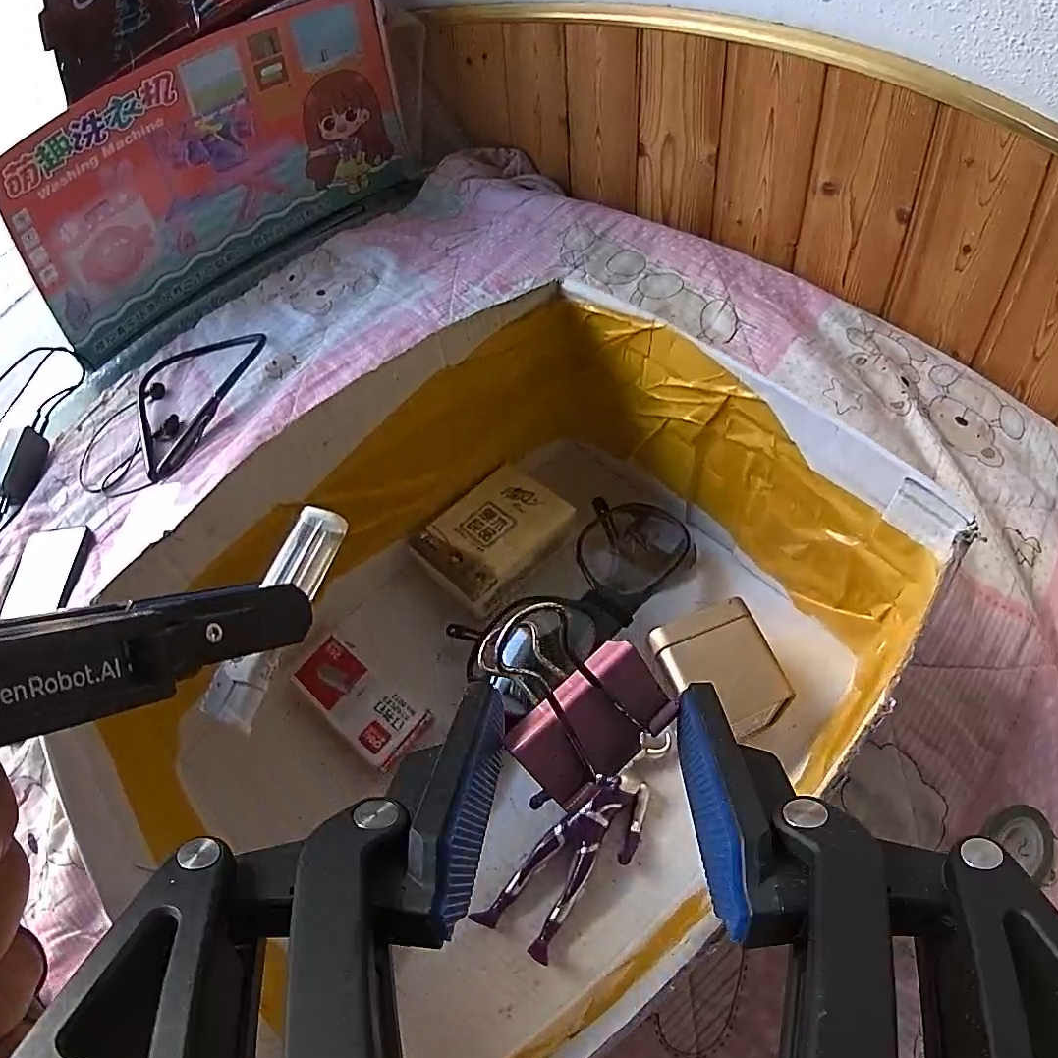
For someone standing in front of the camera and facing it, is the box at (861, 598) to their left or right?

Left

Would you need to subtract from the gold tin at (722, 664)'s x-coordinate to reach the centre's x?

Yes

